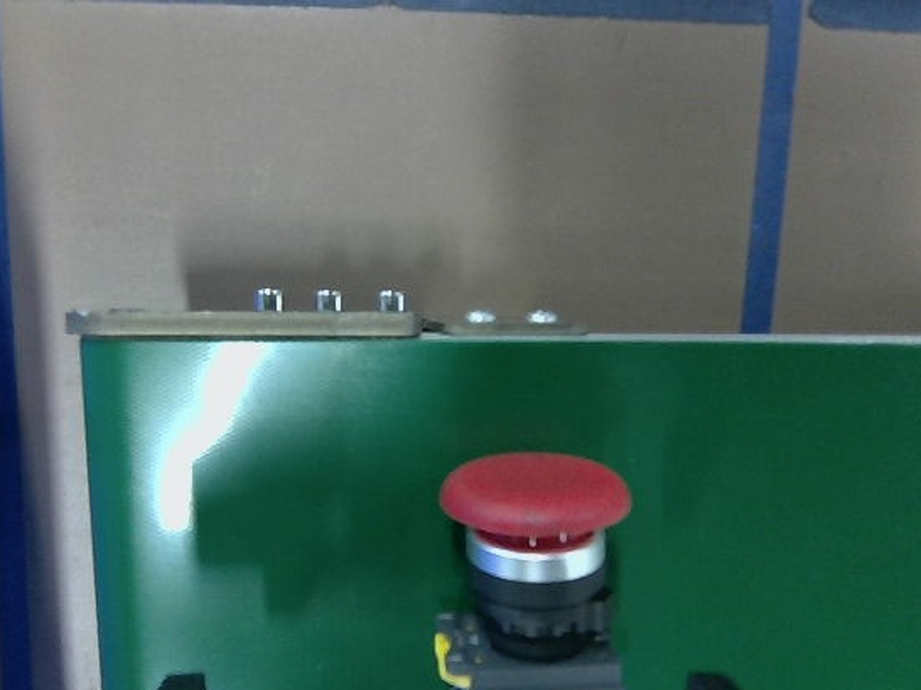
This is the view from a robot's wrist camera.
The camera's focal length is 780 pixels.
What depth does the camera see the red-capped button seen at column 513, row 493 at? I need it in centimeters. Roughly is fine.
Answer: ~18cm
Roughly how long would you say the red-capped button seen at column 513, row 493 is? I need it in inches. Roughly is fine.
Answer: ~2in
